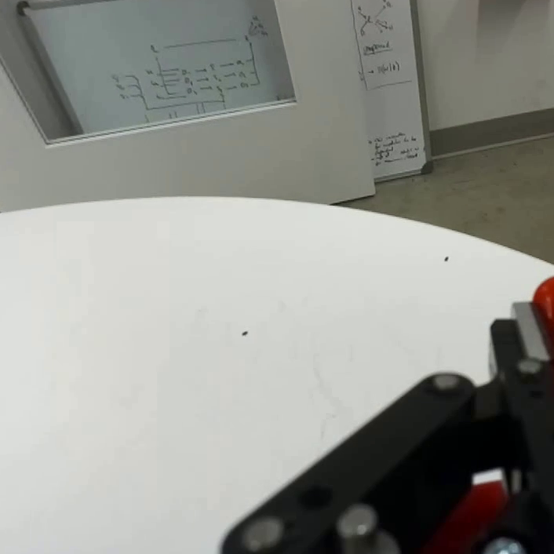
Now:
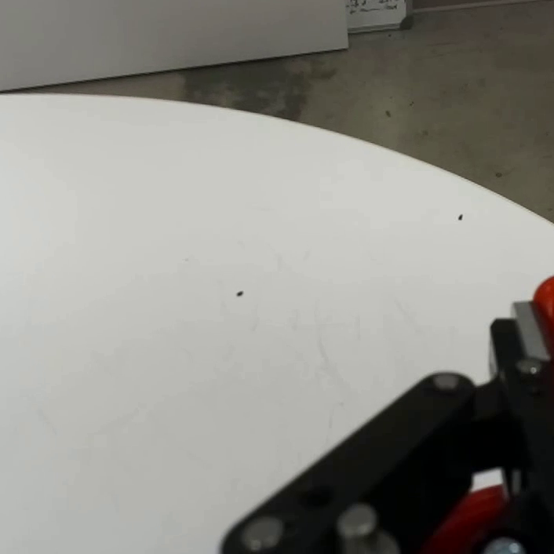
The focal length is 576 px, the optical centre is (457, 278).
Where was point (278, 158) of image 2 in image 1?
[286, 229]
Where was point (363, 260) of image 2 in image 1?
[358, 299]
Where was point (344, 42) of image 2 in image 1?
[371, 190]
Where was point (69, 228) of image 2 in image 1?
[102, 296]
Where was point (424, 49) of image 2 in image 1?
[445, 188]
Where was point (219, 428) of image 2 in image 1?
[218, 445]
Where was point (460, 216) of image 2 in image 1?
[448, 259]
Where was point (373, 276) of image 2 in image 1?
[367, 310]
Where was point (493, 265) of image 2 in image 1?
[479, 293]
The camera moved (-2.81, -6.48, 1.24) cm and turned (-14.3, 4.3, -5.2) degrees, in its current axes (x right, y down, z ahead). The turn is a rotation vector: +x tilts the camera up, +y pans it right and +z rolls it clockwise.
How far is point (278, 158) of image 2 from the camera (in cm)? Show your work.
Match in image 1: (286, 229)
Lens distortion: small
With the camera's turn undone = (286, 229) rotated by (14.3, -4.3, 5.2) degrees = (238, 55)
Disparity in y = 55 − 158 = -103 px
Pixels from centre = 55 − 278 = -223 px
Depth = (focal length × move down − pixels from centre × move ahead) ÷ disparity = (576 × (-6.48) − (-223) × 1.24) ÷ (-103) = (-3732.48 − (-276.52)) ÷ (-103) = -3455.96 ÷ (-103) = 33.6 cm
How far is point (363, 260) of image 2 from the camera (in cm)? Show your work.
Match in image 1: (358, 299)
Lens distortion: small
With the camera's turn undone = (358, 299) rotated by (14.3, -4.3, 5.2) degrees = (315, 141)
Disparity in y = 141 − 260 = -119 px
Pixels from centre = 141 − 278 = -137 px
Depth = (focal length × move down − pixels from centre × move ahead) ÷ disparity = (576 × (-6.48) − (-137) × 1.24) ÷ (-119) = (-3732.48 − (-169.88)) ÷ (-119) = -3562.6 ÷ (-119) = 29.9 cm
